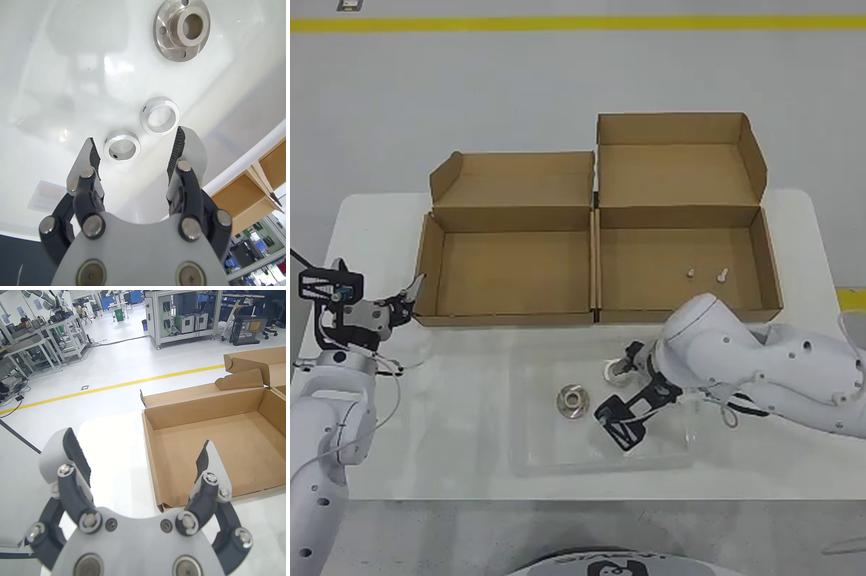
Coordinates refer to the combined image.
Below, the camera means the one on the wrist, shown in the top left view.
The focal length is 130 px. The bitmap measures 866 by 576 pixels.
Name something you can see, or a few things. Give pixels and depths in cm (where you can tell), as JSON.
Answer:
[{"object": "steel flange", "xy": [166, 40], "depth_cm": 11.3}, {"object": "clear plastic tray", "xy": [44, 81]}]

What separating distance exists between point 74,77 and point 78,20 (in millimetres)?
47

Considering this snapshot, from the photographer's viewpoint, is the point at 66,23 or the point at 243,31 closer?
the point at 66,23

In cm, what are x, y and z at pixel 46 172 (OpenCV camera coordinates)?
(-14.1, 4.3, 18.8)

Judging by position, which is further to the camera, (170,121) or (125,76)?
(170,121)

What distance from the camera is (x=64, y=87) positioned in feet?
0.419

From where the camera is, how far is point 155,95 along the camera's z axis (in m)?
0.152

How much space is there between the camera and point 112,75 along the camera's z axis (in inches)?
5.13

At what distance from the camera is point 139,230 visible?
0.057 metres

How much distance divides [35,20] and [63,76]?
1.82 inches

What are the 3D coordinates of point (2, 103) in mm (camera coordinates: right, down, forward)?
(-143, -40, 123)

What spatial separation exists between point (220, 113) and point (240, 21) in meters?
0.111

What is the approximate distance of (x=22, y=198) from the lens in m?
0.212

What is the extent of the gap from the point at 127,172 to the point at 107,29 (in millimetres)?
188

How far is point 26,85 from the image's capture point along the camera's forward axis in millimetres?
120

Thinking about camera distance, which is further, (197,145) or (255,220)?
(255,220)

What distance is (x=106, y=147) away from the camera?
6.76 inches

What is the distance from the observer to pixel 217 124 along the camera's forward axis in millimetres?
200
